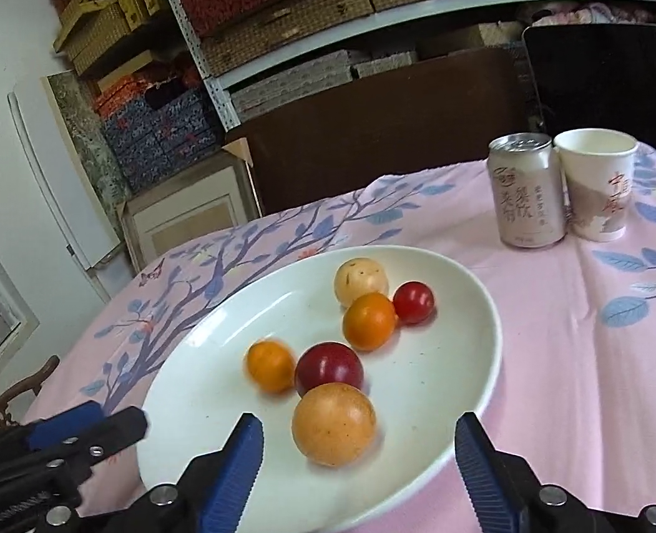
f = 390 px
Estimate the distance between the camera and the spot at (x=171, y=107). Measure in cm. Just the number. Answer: 127.6
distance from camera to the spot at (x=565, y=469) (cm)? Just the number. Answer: 13.7
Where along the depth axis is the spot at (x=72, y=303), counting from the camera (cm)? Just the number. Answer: 122.3
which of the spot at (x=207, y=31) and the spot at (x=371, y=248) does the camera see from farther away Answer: spot at (x=207, y=31)
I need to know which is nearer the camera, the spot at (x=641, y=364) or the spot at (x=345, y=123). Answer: spot at (x=641, y=364)
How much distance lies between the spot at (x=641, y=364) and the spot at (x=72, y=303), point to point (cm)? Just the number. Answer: 156.9
